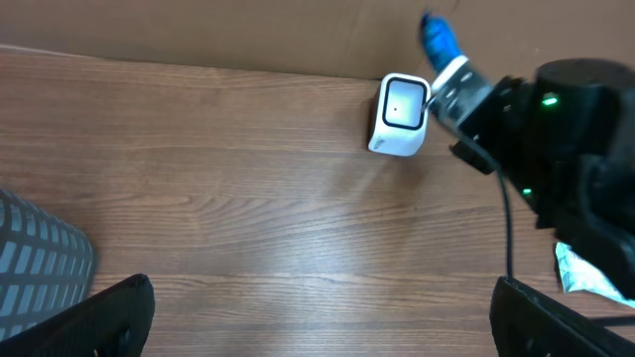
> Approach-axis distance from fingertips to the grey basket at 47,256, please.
7.5 inches
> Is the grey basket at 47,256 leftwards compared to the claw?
Yes
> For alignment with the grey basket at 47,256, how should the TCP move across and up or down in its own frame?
Left: 11.2 inches and down: 5.8 inches
